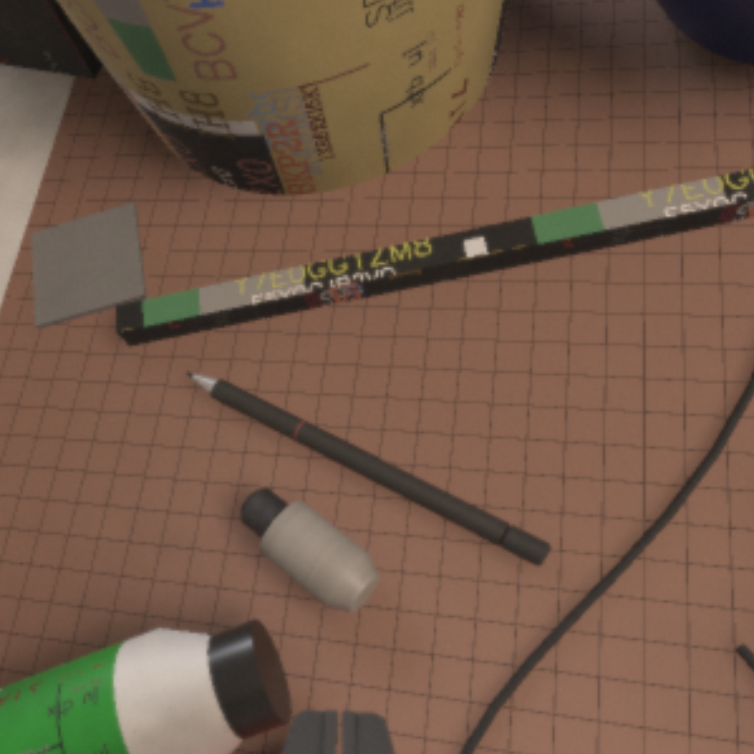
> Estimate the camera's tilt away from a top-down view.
26 deg
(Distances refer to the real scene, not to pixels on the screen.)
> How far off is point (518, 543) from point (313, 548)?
2.4 in
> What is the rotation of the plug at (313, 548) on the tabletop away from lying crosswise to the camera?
38 deg
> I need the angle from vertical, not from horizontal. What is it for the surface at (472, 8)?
6 deg
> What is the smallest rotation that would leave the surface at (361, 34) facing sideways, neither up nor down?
5 deg
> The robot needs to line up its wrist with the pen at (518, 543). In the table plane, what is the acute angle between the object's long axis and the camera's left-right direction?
30 deg
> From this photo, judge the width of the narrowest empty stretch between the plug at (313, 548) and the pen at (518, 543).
0.7 in
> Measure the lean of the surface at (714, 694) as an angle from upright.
90 deg
